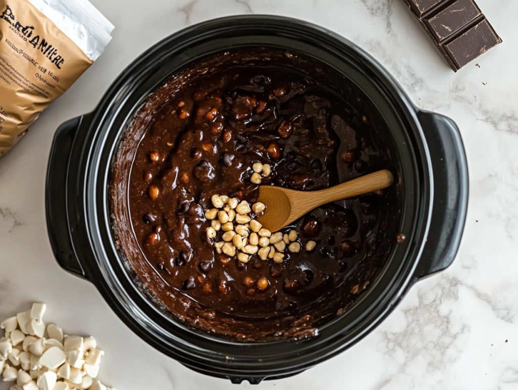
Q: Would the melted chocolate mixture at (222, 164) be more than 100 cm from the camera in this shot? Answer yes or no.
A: No.
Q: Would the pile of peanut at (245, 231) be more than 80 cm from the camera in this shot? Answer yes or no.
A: No.
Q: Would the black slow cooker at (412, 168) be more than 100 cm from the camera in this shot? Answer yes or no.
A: No.
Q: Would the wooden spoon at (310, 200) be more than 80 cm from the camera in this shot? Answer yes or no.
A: No.
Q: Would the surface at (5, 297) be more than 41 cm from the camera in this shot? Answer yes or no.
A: Yes.
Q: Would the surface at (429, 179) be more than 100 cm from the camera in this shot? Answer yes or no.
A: No.
